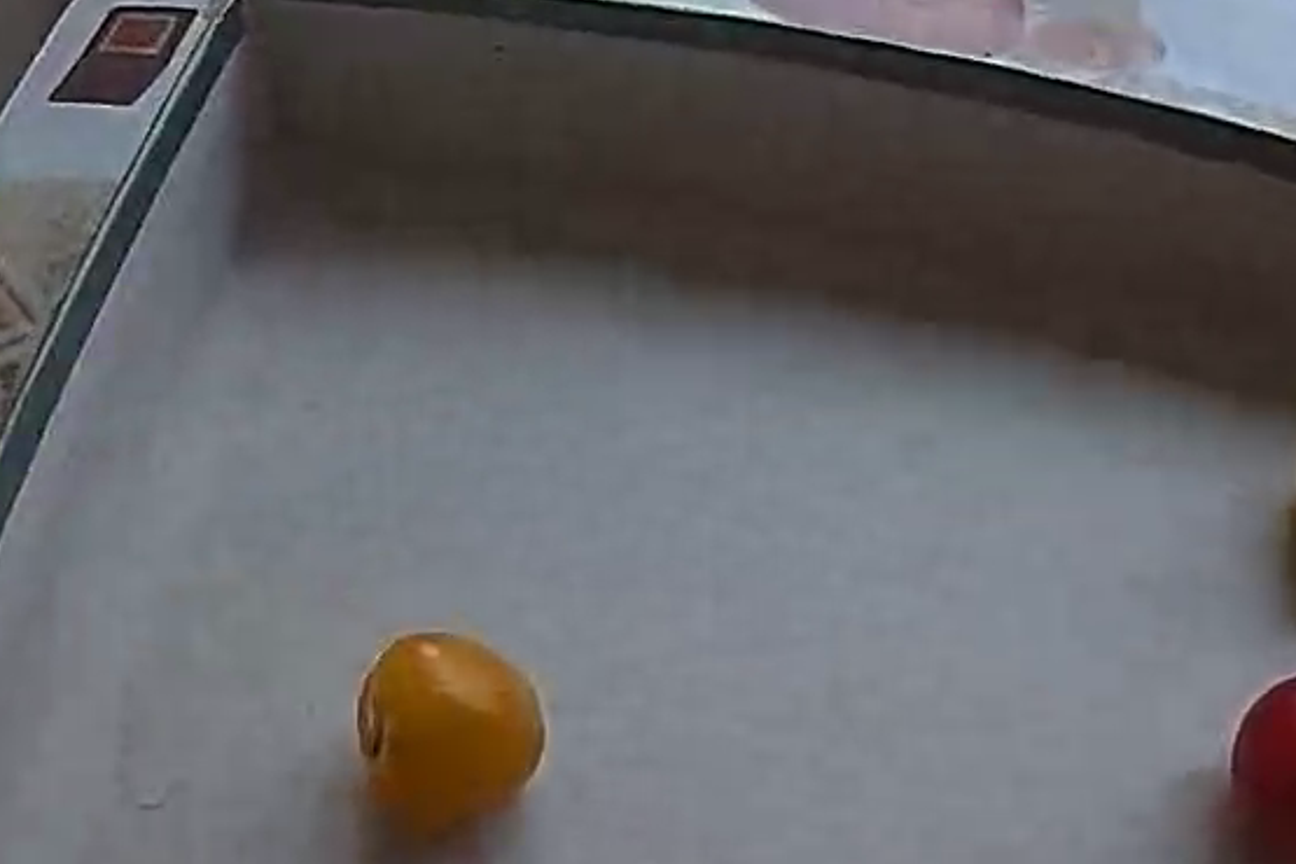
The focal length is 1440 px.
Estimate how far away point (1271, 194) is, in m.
0.181
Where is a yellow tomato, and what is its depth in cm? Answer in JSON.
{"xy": [451, 732], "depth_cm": 15.5}
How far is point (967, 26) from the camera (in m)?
0.230
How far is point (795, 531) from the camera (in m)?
0.185
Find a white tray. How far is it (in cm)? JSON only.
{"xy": [853, 416], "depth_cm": 19.2}
